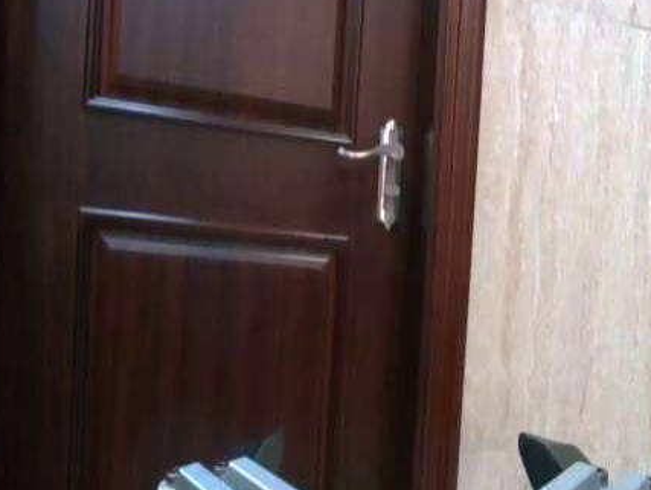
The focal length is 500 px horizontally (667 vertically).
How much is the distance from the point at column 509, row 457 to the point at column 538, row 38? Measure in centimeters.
54.8 centimeters
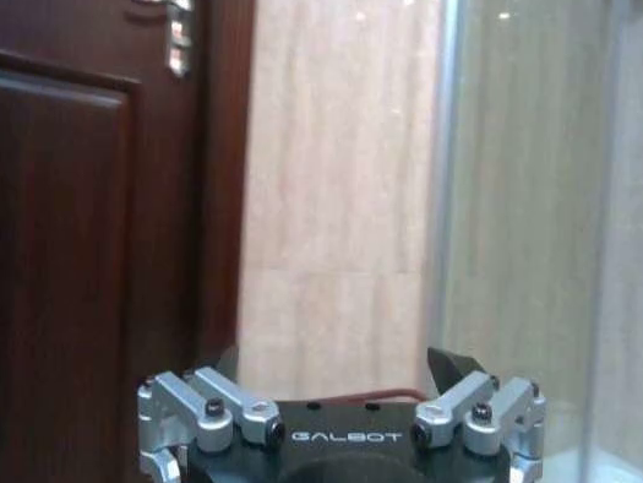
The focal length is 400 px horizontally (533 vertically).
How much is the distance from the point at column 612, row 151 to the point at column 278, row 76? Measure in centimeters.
61.5 centimeters
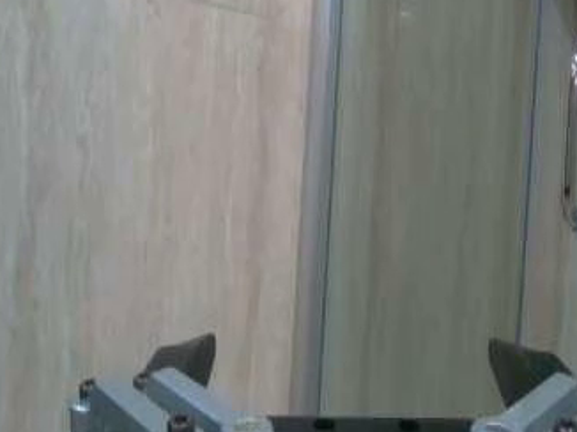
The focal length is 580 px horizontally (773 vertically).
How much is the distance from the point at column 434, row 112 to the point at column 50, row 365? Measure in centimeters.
55.3 centimeters
